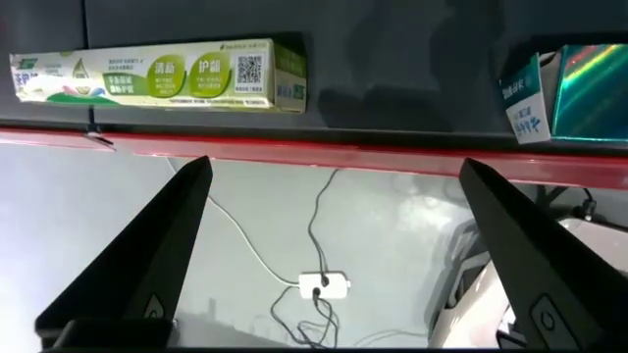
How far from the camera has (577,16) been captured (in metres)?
0.158

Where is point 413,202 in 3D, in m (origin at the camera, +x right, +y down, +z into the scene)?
(0.322, 0.056, 1.017)

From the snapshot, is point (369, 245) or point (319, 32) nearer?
point (319, 32)

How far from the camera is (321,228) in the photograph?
115.1 cm

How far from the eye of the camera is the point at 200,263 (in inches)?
55.70

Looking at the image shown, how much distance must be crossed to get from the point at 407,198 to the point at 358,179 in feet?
0.552

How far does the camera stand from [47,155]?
136.3cm

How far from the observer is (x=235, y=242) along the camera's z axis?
1.304 metres

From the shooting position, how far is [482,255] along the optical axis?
83.7cm

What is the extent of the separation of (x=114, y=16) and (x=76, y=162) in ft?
4.378

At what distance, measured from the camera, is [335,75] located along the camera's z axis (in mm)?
205

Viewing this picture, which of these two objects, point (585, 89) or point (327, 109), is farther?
point (327, 109)

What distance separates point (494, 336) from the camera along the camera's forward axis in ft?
2.792

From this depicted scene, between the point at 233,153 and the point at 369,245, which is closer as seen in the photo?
the point at 233,153

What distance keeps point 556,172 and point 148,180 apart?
1337 millimetres

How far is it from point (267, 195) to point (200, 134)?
940 mm

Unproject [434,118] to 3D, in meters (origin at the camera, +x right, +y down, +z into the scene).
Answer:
(0.073, -0.040, 0.189)
